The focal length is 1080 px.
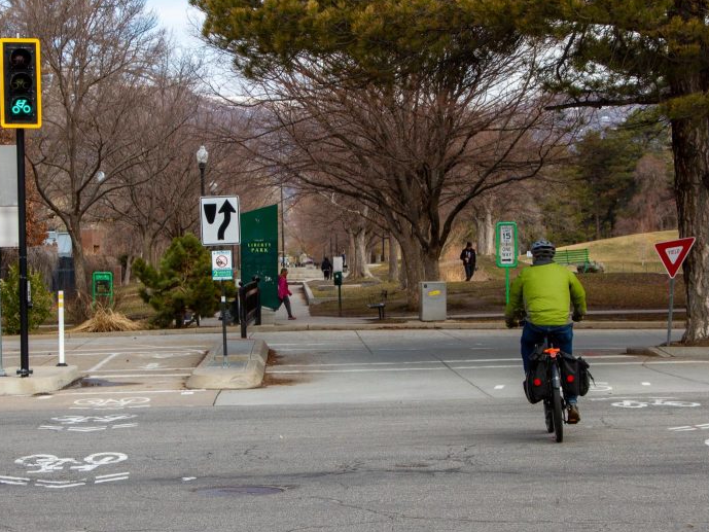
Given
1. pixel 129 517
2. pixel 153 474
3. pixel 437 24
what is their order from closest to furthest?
pixel 129 517, pixel 153 474, pixel 437 24

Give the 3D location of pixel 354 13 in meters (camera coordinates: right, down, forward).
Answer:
(0.00, -4.25, 18.42)

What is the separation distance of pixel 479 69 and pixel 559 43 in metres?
1.88

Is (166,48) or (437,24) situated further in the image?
(166,48)

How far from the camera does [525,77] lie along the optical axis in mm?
31497

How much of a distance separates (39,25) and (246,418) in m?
23.9

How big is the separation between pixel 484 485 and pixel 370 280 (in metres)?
62.1

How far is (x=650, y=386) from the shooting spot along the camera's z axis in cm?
1589

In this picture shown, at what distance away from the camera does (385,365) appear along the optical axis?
65.1ft

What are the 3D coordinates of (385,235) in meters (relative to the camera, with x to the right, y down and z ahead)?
(2.21, -2.20, 77.66)

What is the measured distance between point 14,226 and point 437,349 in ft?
32.9

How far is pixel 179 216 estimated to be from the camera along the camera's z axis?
53.4 m

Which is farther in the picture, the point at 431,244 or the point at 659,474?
the point at 431,244

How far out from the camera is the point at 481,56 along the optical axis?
22778 millimetres

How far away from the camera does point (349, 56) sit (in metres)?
21.1

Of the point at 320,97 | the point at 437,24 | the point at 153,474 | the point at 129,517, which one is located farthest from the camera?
the point at 320,97

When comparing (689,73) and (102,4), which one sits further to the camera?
(102,4)

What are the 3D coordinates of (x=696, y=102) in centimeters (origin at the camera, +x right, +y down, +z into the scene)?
(575, -275, 1839)

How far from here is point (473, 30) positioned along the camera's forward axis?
794 inches

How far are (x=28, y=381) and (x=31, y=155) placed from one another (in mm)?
22383

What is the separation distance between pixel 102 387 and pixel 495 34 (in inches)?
376

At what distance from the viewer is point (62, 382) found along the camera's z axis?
16644mm

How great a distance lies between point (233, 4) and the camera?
1967cm
